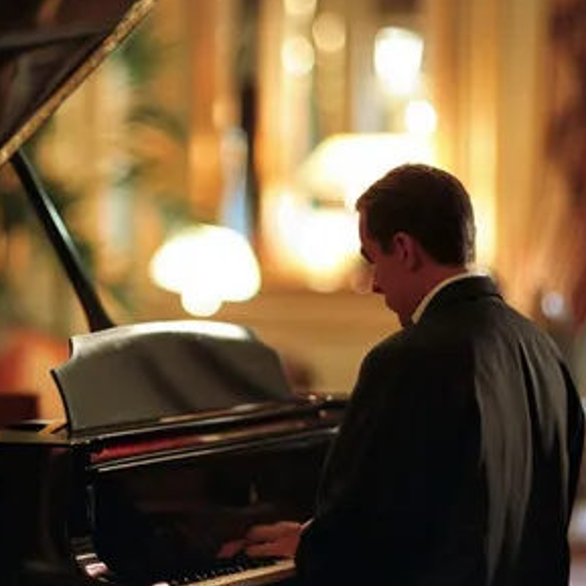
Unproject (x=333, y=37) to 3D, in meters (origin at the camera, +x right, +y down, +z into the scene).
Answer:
(0.19, -1.21, 11.12)

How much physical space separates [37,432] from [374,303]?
739 centimetres

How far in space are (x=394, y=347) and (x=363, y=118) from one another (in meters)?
7.74

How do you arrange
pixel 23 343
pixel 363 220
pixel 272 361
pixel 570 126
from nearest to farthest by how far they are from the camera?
1. pixel 363 220
2. pixel 272 361
3. pixel 23 343
4. pixel 570 126

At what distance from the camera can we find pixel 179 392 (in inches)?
157

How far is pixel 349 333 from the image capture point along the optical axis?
1113cm

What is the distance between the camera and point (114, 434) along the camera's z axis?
3582 mm

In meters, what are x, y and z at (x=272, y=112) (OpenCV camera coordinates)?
(-0.10, -0.86, 11.15)

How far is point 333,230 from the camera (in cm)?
1110

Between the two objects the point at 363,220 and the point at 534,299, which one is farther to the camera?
the point at 534,299

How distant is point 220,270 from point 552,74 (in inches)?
76.9

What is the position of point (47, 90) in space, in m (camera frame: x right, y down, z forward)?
(-0.41, -0.34, 3.92)

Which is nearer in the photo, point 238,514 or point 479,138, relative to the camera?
point 238,514

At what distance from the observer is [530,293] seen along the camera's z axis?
36.2 ft

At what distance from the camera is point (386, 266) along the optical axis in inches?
141

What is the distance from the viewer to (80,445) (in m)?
3.45

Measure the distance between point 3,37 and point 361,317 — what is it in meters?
7.10

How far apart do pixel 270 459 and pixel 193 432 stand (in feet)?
0.61

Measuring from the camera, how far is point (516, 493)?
350 centimetres

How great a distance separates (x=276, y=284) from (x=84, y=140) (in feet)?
3.90

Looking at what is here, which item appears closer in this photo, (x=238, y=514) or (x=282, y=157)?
(x=238, y=514)

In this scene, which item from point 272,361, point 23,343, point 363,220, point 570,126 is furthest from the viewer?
point 570,126

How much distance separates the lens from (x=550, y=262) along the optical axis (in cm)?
1113
